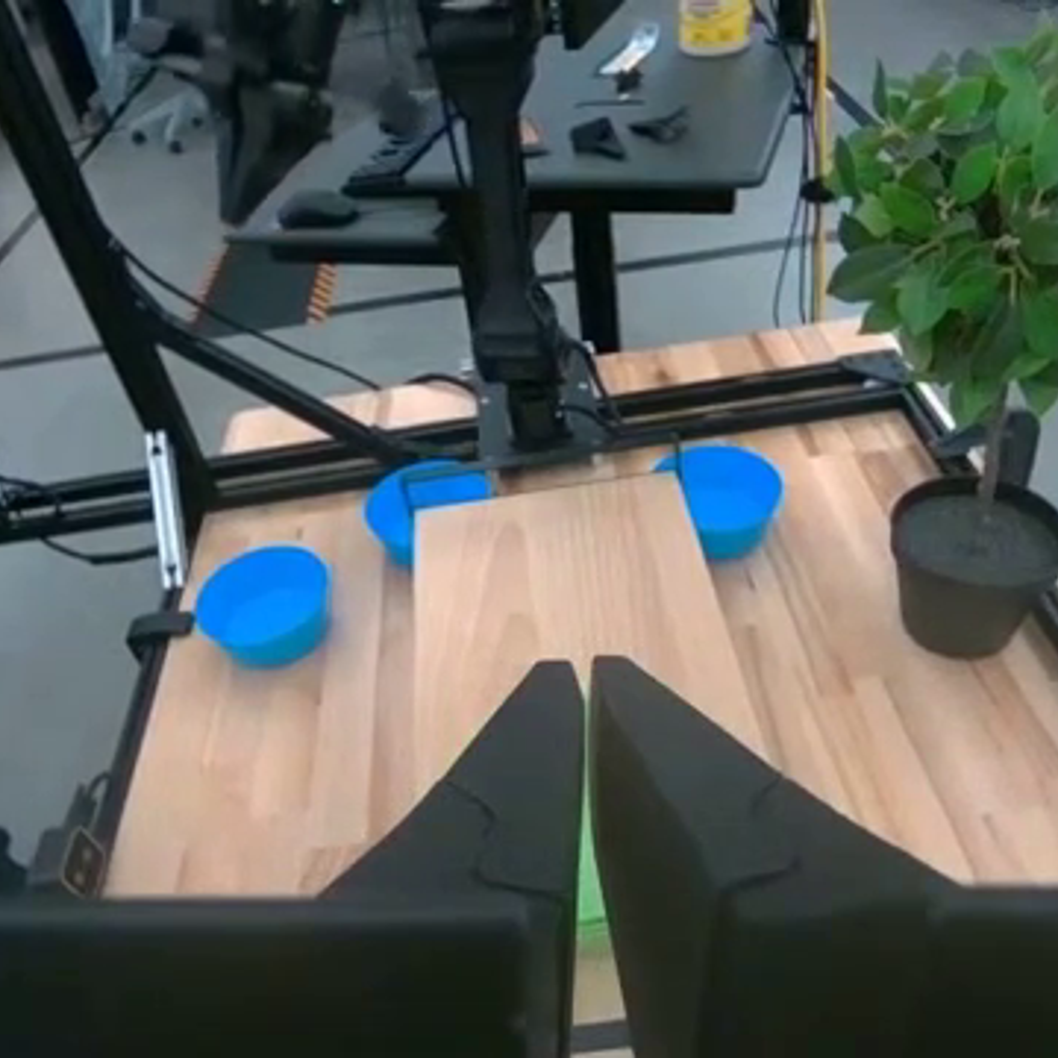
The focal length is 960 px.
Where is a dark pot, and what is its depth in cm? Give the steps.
Position in the image: (983, 556)
Endpoints: (981, 504), (981, 656)
Apparent size = 656 - 504 = 152 px
True size: about 11.3 cm
Depth = focal length * true size / apparent size = 960 * 11.3 / 152 = 71.4 cm
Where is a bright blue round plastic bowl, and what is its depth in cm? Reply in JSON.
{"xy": [263, 592], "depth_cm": 87.6}
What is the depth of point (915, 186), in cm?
48.2
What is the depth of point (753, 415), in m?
0.964
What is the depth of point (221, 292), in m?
3.231
